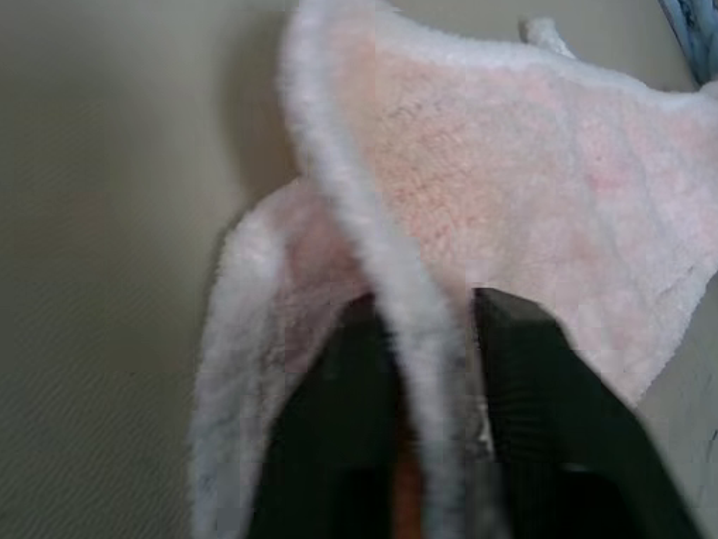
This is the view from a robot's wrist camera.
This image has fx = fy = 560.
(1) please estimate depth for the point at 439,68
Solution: about 0.120 metres
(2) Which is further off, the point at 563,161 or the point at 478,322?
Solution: the point at 563,161
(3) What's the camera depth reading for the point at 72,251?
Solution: about 0.085 metres
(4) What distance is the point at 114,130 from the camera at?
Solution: about 0.094 metres
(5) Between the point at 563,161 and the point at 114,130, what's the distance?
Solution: about 0.104 metres
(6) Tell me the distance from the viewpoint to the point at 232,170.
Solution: about 0.106 metres
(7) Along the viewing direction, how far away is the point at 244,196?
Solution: about 0.105 metres
